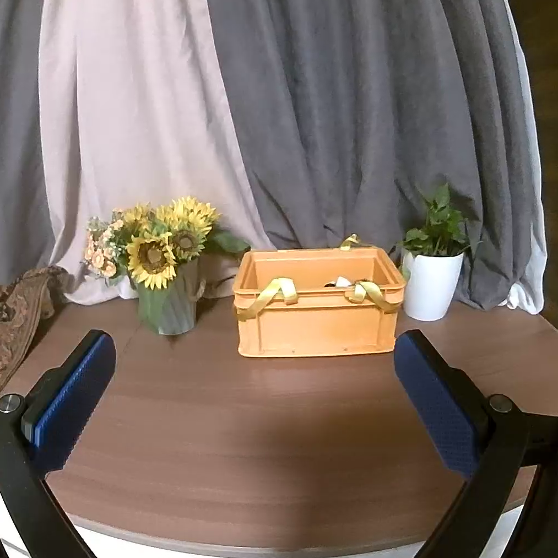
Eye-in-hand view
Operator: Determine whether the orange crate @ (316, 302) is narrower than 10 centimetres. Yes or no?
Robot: no
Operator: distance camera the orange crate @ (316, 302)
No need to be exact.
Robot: 21 inches
